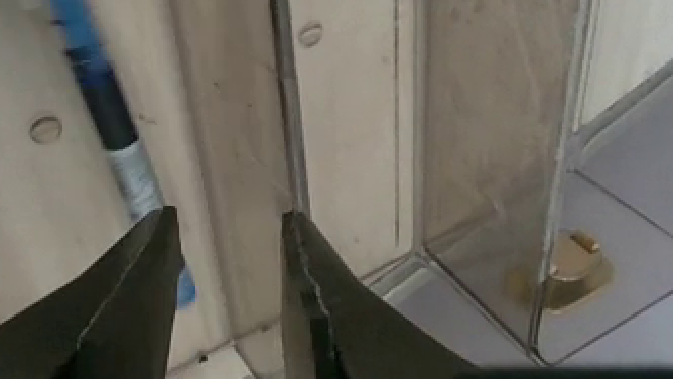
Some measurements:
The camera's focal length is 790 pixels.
Quick one: lateral offset from the jaws to the blue pen near (69, 27)?
Answer: About 39 mm left.
The blue pen near (69, 27) — how far ahead of the fingertips along the approach axis?
Answer: 56 mm in the pointing direction.
